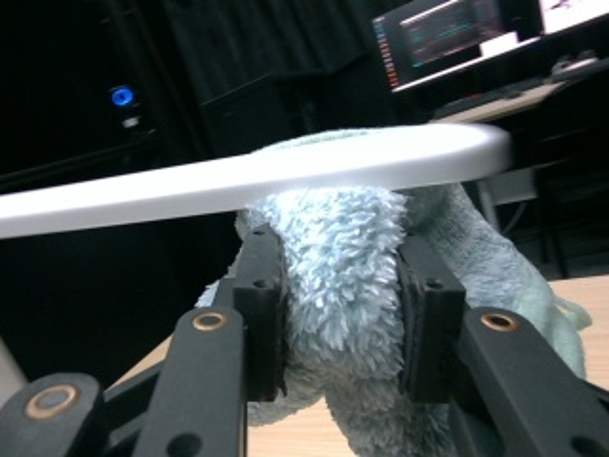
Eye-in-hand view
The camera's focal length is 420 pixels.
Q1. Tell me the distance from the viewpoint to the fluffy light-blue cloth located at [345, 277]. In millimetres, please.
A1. It's about 83 millimetres away.

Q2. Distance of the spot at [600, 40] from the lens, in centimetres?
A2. About 161 centimetres.

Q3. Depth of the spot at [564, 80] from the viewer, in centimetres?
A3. Maybe 153 centimetres.

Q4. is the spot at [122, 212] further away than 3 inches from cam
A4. yep

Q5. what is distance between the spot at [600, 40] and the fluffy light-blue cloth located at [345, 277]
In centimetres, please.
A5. The distance is about 203 centimetres.

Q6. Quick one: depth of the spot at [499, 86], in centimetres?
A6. It's about 184 centimetres away.

